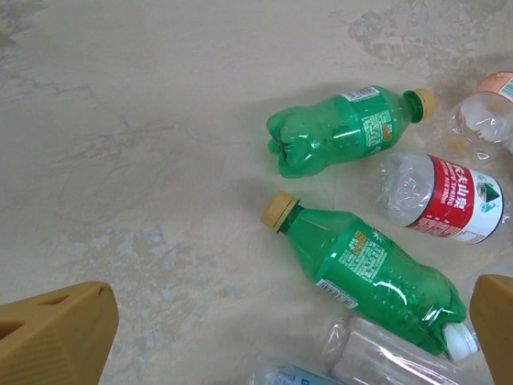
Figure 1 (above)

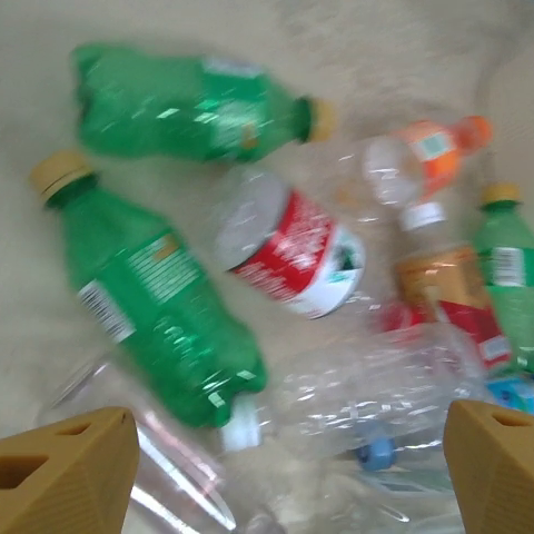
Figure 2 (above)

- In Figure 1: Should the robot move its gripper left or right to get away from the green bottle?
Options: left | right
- left
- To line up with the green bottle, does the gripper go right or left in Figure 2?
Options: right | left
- left
